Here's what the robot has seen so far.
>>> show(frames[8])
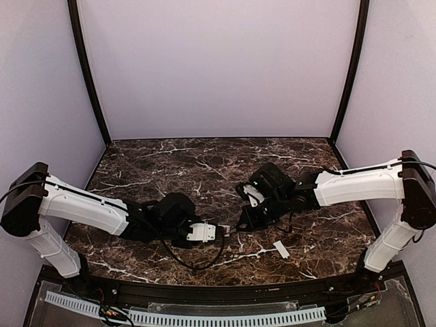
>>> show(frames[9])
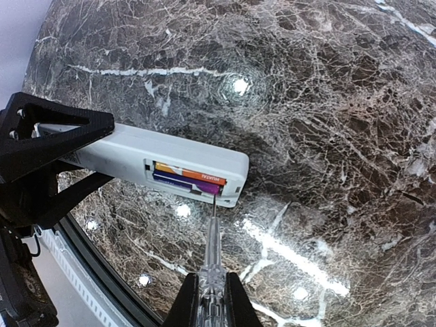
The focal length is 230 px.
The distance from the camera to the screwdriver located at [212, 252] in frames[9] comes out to 0.103 m.
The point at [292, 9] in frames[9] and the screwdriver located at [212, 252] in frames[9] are 0.167 m apart.
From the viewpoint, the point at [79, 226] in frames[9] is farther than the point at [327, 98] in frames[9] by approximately 0.142 m.
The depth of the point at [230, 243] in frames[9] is 0.167 m.
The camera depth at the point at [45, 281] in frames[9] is 0.375 m.
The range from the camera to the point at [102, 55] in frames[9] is 0.239 m.
